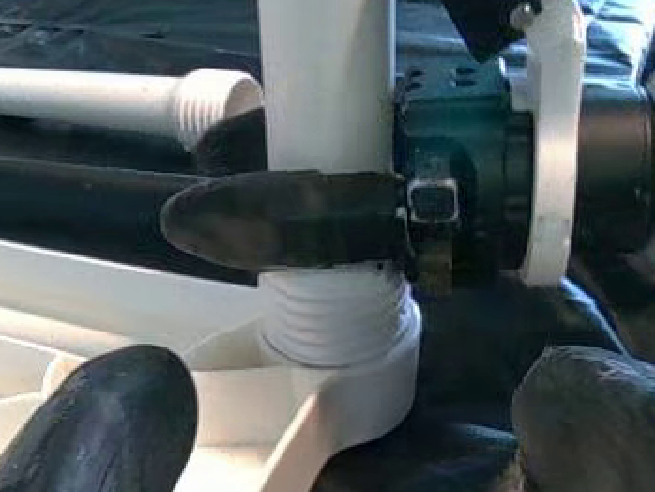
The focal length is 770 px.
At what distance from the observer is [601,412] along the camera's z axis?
8.2 cm

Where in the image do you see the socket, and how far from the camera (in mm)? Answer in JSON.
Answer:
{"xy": [335, 369], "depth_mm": 233}

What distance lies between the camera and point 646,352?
28.6 centimetres

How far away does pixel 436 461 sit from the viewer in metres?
0.233

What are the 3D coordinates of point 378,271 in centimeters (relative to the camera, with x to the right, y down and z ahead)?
(1.5, 0.8, 22.6)

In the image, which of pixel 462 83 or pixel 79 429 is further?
pixel 462 83

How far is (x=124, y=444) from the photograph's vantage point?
76mm

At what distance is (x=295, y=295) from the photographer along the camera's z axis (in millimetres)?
229

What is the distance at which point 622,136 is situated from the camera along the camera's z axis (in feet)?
0.681

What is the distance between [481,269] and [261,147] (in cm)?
7.9

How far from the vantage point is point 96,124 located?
0.418m

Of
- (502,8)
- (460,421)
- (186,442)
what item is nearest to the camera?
(186,442)

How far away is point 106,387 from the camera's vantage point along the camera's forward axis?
0.081 m

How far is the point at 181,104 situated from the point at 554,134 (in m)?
0.215

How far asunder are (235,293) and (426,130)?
0.292ft

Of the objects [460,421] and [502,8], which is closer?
[502,8]

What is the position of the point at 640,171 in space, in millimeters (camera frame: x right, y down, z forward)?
(83, -19, 207)

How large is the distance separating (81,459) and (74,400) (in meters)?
0.010
